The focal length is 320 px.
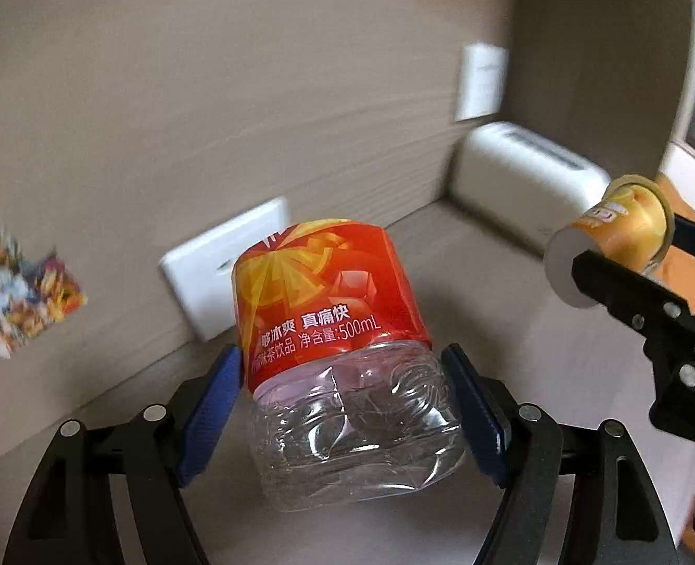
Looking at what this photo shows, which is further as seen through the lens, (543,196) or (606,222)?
(543,196)

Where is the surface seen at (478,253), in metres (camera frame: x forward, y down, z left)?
(0.308, -0.029, -0.135)

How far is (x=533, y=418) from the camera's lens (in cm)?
7.1

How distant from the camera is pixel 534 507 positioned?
1.74 inches

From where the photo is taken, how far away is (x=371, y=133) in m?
0.237

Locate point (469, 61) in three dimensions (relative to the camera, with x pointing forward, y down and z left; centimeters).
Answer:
(25.5, -22.6, -12.9)

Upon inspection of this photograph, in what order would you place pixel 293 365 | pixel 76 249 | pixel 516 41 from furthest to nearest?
pixel 516 41 > pixel 76 249 > pixel 293 365

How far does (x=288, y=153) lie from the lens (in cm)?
19.9

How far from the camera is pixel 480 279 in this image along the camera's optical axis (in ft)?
0.929

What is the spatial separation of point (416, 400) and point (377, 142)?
0.217m

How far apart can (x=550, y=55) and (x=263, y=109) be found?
0.355 m

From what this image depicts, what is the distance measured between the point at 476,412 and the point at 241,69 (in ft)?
0.624

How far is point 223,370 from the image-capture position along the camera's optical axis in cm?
9.6

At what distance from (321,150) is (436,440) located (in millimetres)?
196

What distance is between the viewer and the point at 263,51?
0.141 m

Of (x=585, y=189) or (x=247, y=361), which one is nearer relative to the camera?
(x=247, y=361)

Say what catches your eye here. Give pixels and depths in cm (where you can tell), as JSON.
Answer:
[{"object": "tube", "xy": [615, 229]}, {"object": "white socket", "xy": [219, 271], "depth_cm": 20.5}, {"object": "crushed clear plastic bottle", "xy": [333, 297]}]

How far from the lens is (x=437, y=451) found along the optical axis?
0.092 metres
